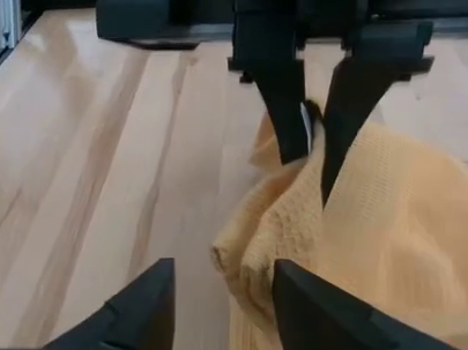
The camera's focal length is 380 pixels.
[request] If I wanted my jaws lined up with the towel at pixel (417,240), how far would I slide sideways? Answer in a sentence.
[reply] The lateral offset of the towel at pixel (417,240) from the gripper fingertips is 12.2 centimetres to the right.
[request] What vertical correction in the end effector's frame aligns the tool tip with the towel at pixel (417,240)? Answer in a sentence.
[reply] In the tool frame, the vertical correction needed to align with the towel at pixel (417,240) is 3.8 centimetres down.
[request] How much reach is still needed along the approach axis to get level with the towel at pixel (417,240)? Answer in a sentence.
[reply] To be level with the towel at pixel (417,240), the gripper must still advance 10.2 centimetres.
